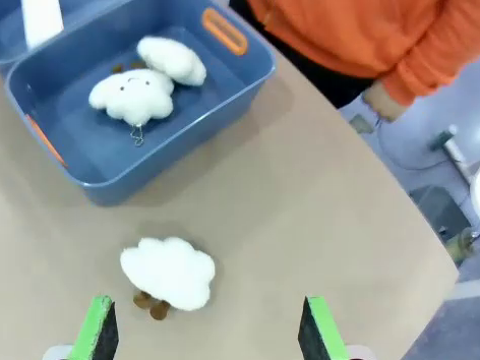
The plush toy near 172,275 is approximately 89mm in width.
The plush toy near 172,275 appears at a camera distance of 380mm.
